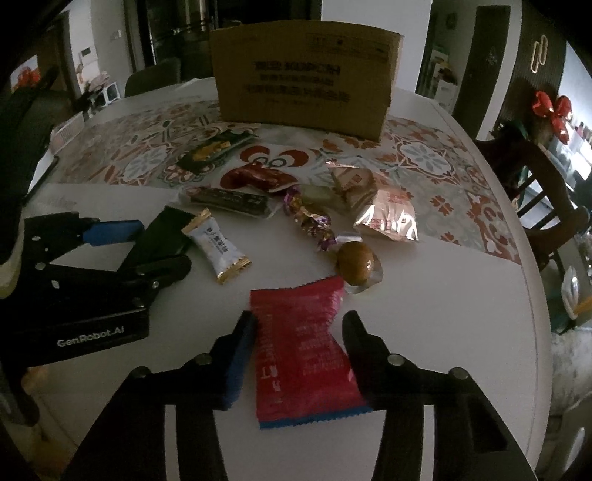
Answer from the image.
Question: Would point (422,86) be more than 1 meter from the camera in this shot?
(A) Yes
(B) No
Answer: (A)

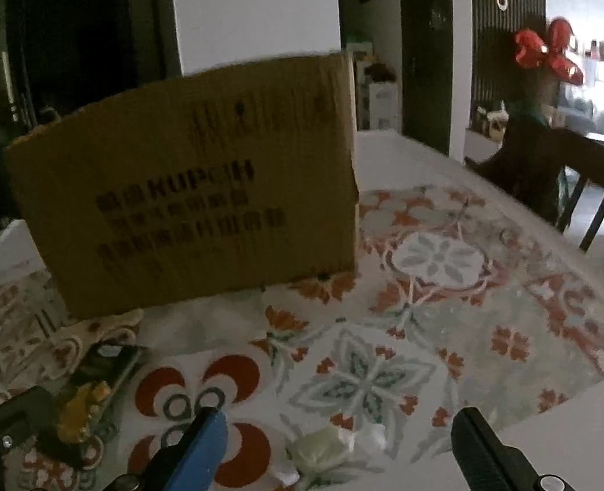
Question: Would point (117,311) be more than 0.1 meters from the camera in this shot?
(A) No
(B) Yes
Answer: (B)

